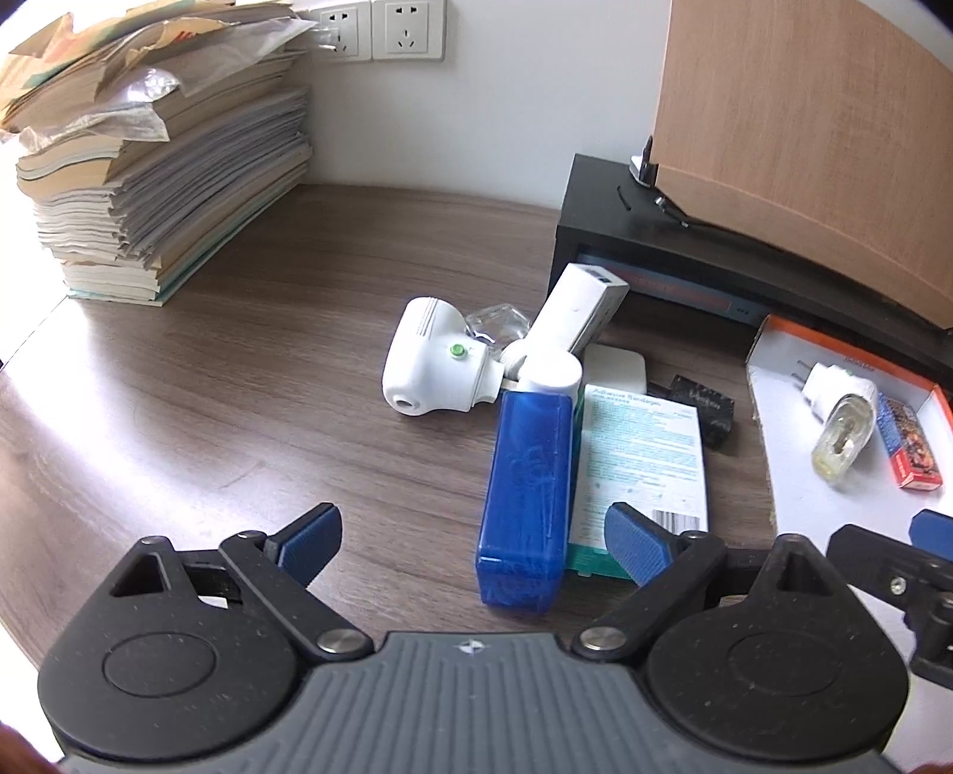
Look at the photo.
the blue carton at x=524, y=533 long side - 9.4 cm
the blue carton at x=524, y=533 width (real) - 3.1 cm
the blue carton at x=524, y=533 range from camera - 15.4 cm
